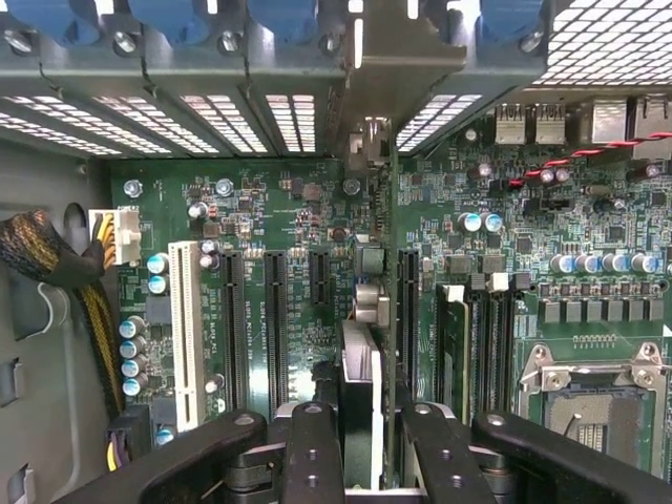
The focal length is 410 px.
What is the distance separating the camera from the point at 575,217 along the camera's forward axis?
198 millimetres

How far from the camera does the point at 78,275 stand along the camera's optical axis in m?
0.135

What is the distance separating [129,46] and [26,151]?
0.301ft

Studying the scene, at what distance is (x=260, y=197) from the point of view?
19.2 centimetres

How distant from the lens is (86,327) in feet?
0.585

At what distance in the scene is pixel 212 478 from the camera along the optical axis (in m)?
0.092

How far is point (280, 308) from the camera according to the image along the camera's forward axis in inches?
7.66

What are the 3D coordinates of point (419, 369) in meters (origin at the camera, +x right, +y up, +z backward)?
(0.041, -0.054, -0.200)

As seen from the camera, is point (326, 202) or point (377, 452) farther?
point (326, 202)

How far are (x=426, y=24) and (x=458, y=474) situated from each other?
87 millimetres

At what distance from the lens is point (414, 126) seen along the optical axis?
13.3cm

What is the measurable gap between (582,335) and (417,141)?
0.430 ft

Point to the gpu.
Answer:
(359,368)

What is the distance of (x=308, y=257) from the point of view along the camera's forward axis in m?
0.193

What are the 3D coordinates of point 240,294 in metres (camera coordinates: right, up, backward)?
(-0.044, -0.017, -0.193)

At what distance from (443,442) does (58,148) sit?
0.161 metres

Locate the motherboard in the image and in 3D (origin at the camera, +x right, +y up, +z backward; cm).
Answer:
(285, 210), at (-2.3, 2.2, -19.3)

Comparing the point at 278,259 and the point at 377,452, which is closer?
the point at 377,452
